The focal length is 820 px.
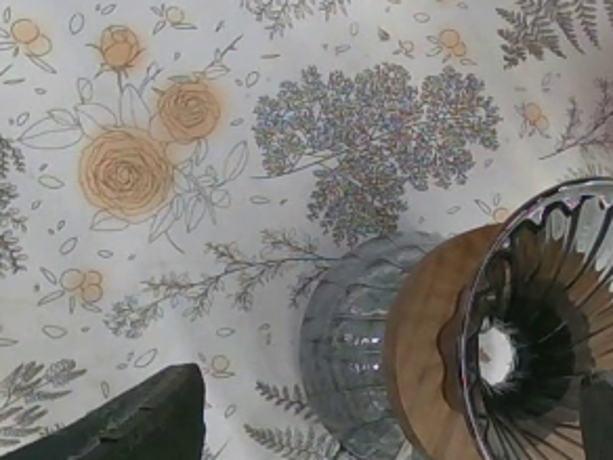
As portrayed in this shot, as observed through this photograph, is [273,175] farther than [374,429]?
Yes

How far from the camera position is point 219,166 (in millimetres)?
381

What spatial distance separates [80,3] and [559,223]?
9.18 inches

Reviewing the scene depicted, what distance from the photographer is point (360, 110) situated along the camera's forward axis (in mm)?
406

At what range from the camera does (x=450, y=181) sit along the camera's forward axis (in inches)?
16.32

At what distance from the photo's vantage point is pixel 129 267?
36.4 cm

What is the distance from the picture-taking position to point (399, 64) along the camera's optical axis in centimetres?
41.6

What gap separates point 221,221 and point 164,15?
0.096 metres

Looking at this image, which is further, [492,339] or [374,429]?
[374,429]

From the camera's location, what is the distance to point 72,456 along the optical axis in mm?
101

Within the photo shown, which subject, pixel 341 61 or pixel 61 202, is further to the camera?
pixel 341 61

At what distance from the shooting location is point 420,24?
0.423 metres

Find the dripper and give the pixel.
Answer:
[391,404]

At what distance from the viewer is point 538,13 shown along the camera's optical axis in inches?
17.51

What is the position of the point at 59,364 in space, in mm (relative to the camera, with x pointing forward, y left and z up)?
(350, 102, -56)

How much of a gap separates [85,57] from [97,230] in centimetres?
7.5

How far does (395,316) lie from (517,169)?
17.6cm

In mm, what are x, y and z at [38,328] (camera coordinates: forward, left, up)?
(350, 110, -41)
